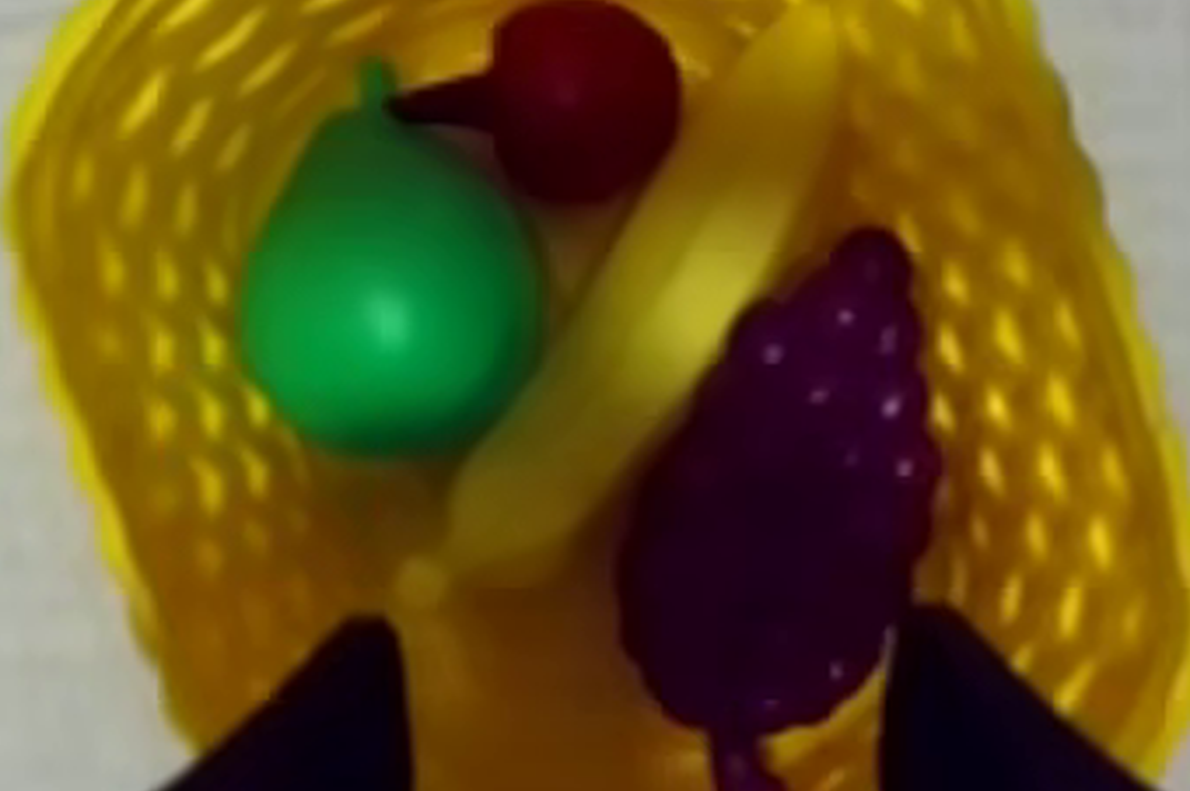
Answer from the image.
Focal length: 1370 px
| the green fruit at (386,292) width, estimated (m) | 0.06 |
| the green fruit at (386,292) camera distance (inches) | 10 |
